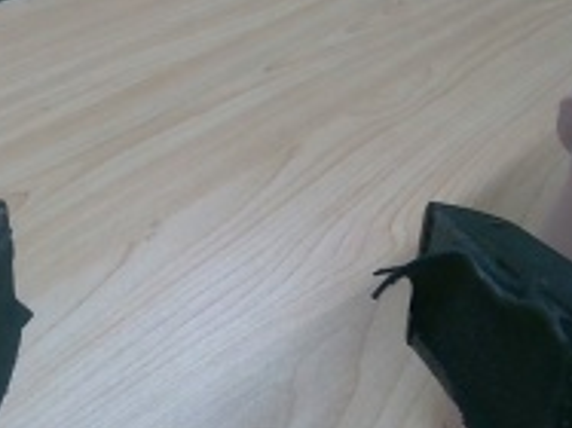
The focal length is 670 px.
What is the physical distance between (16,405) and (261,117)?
0.214 m

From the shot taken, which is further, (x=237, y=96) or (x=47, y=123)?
(x=237, y=96)

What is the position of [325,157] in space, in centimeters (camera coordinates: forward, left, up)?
(36.6, -1.9, 3.0)

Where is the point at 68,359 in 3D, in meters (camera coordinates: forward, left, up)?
(0.254, 0.087, -0.058)

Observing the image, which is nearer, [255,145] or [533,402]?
[533,402]

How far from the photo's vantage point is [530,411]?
3.24 inches

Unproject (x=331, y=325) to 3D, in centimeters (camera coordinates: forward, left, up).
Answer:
(28.6, -1.8, -4.7)

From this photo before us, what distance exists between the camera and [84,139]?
1.158 feet

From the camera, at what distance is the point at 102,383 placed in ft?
0.815

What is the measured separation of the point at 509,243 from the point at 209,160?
0.266m

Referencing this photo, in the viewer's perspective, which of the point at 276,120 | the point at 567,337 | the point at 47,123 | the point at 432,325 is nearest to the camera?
the point at 567,337

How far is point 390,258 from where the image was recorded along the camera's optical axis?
0.319 metres

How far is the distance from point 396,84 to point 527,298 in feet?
1.160

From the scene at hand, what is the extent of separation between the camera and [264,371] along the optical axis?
0.264 metres

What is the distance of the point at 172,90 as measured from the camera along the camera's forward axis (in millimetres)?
395

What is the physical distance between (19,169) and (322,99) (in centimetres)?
17.9

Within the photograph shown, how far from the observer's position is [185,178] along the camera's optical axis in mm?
340

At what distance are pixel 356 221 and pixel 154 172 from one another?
0.104 meters

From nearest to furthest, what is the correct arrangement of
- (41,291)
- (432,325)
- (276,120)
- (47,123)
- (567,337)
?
(567,337) < (432,325) < (41,291) < (47,123) < (276,120)

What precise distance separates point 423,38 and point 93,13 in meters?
0.222

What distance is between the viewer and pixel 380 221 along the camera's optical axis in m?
0.335

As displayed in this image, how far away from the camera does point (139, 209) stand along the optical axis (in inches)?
12.56
